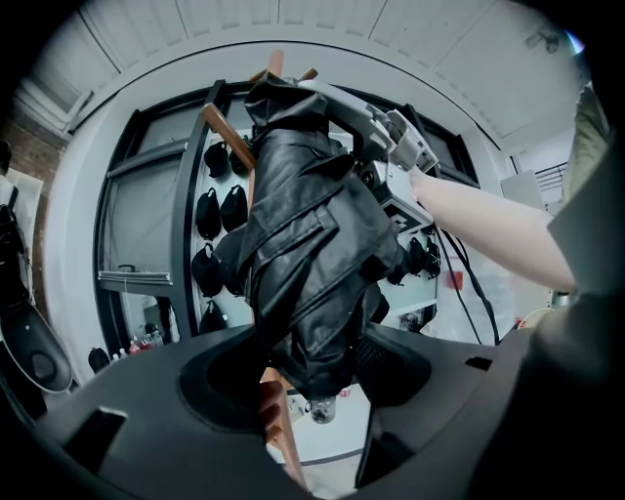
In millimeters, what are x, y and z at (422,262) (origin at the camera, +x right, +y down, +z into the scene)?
(726, 80, 826)

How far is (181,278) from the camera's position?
57.2 cm

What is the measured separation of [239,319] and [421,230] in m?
1.306

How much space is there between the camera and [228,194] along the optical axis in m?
0.686

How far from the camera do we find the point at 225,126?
0.119 m

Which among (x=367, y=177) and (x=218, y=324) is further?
(x=218, y=324)

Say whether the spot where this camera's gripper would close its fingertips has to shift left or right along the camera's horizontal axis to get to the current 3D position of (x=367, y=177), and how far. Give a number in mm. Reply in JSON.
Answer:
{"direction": "right", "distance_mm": 45}

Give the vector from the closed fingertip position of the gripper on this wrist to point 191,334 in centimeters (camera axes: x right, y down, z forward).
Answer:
(-62.5, 38.6, 46.7)

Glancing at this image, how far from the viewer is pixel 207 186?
0.704m

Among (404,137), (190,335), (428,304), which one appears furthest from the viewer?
(428,304)

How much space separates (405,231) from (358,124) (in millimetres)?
116

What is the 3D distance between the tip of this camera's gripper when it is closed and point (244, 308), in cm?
74.5

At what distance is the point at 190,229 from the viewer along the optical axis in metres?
0.641

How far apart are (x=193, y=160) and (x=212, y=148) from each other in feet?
0.439

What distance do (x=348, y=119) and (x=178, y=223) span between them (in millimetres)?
834

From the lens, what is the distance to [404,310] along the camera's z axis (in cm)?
84.8

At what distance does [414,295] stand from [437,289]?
9.78 inches

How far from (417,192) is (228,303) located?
2.853 ft

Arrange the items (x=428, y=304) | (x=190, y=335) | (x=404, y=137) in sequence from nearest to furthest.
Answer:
1. (x=404, y=137)
2. (x=190, y=335)
3. (x=428, y=304)

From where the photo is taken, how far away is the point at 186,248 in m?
0.603

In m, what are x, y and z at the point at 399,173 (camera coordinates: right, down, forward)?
(0.081, -0.070, 0.114)

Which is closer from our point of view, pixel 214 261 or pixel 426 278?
pixel 214 261

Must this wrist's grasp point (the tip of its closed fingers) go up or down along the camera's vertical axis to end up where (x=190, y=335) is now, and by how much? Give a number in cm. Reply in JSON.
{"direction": "down", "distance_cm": 39.0}

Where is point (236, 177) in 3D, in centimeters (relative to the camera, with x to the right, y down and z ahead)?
(-42.2, -41.5, 73.7)

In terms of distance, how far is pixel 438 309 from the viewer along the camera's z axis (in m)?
0.398

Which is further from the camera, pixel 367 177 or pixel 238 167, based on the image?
pixel 238 167

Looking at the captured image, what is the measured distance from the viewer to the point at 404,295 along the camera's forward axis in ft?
2.795
